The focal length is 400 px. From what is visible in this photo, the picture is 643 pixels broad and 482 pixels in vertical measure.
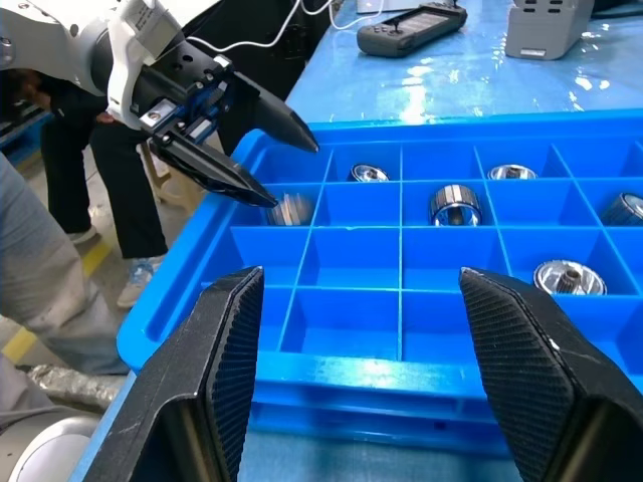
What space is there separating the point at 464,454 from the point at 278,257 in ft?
0.456

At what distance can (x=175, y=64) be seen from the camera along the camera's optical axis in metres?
0.230

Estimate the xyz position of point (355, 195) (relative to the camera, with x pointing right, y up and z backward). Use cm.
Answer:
(2.3, 3.1, -25.9)

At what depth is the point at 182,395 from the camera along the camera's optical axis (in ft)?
0.195

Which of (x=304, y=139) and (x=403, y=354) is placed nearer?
(x=403, y=354)

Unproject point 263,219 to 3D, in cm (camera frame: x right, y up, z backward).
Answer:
(-3.8, 1.6, -27.0)

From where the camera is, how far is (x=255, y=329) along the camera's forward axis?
0.293ft

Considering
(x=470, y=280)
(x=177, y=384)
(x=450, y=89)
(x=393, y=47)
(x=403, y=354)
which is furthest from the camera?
(x=393, y=47)

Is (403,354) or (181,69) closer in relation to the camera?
(403,354)

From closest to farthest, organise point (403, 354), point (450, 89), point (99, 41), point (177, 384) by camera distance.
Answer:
point (177, 384)
point (403, 354)
point (99, 41)
point (450, 89)

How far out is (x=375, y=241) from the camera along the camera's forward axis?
22.7cm

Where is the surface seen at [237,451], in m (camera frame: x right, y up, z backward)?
(-0.015, -0.038, -0.072)

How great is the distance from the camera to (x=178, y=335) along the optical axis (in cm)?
7.1

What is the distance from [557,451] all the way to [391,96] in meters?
0.448

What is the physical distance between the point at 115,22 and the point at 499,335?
0.736ft

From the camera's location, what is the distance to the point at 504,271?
0.661ft

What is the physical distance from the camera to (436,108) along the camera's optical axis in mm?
419

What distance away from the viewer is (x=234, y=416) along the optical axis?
0.232 ft

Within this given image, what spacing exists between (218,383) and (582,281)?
18.9cm

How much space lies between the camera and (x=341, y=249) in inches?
9.19

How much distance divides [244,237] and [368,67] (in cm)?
40.2

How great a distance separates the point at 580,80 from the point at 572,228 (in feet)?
1.040

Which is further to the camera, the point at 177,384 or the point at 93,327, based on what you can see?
the point at 93,327
